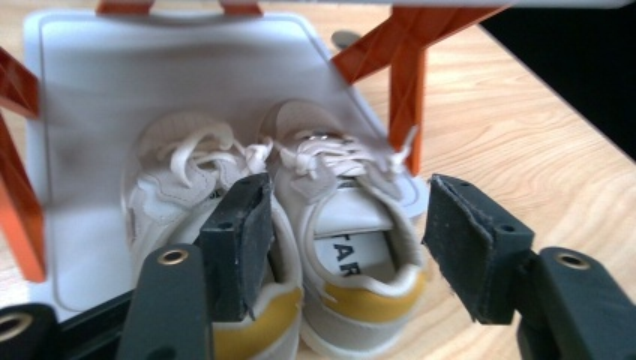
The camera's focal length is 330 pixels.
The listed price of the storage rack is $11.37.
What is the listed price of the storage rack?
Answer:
$11.37
For the log: distance between point [528, 146] and the shoes @ [300, 225]?
Answer:
approximately 30.8 centimetres
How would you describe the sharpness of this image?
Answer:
Somewhat soft and blurry
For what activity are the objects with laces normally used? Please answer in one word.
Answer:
Walking
farther from camera: point [612, 266] or the shoes @ [300, 225]?
Answer:
point [612, 266]
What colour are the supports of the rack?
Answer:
The supports of the rack are orange.
If I'm looking through this camera, how far away is point [519, 275]?
Answer:
approximately 7.0 centimetres
